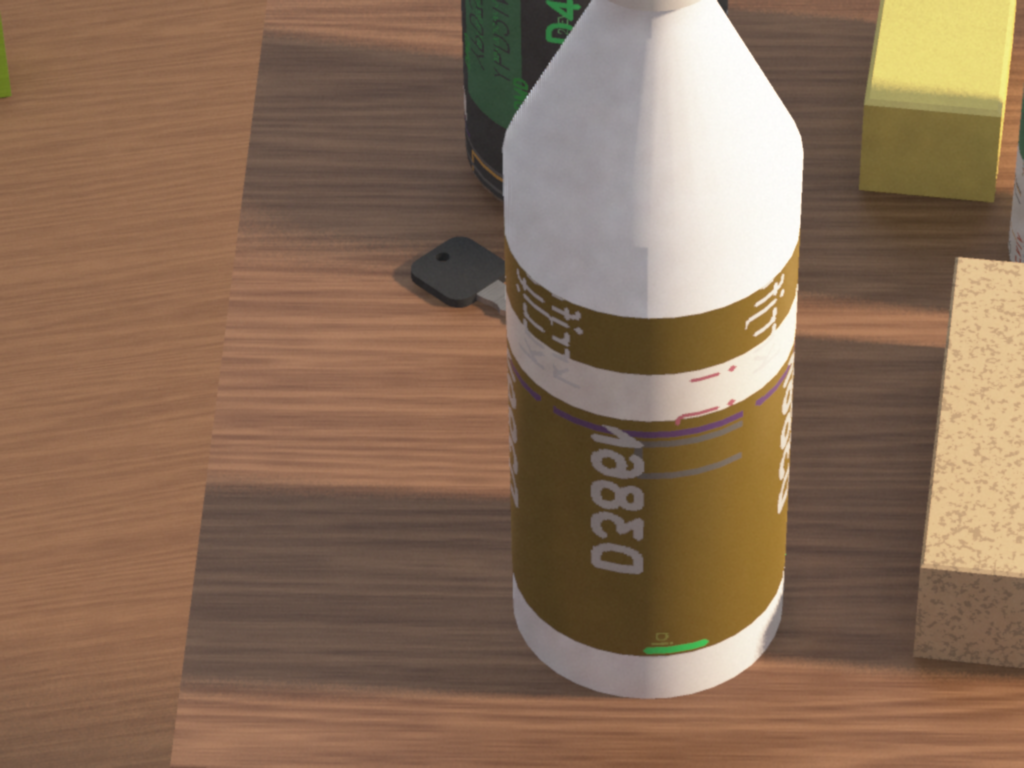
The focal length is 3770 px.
Input: How far does the camera sit from the key at column 462, row 274? (Unit: meters)
Output: 1.041 m
Input: Looking at this photo, what's the depth of pixel column 799, row 364? (Unit: meters)
Output: 1.016 m
Input: What depth does the camera see the block at column 937, row 98 at? (Unit: meters)
Output: 1.047 m
Input: the depth at pixel column 782, row 551? (Unit: meters)
Output: 0.926 m
